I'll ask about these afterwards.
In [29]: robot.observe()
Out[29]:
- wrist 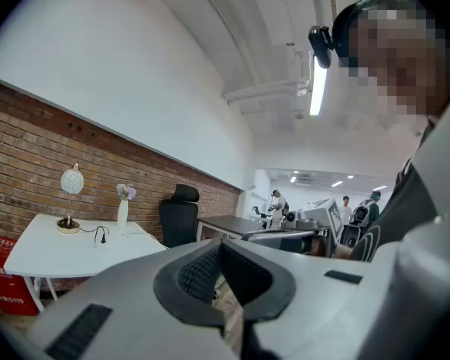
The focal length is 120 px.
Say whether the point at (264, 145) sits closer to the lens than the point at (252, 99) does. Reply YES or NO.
NO

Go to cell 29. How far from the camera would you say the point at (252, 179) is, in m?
3.12m

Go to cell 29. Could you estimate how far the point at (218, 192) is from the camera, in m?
2.19m

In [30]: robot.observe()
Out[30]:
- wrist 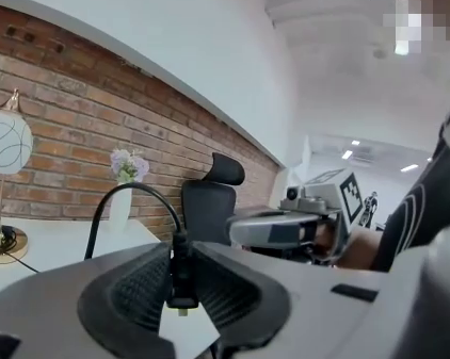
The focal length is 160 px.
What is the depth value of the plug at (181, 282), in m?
0.10m

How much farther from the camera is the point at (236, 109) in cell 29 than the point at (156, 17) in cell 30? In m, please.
1.86m

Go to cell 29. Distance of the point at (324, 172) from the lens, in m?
2.37m

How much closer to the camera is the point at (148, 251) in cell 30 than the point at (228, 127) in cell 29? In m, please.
1.95m

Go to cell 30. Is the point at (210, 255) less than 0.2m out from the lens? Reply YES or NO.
YES

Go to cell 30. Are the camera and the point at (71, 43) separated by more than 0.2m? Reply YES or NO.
YES

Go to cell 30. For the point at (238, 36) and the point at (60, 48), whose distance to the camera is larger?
the point at (238, 36)

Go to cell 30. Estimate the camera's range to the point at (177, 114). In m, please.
0.78m

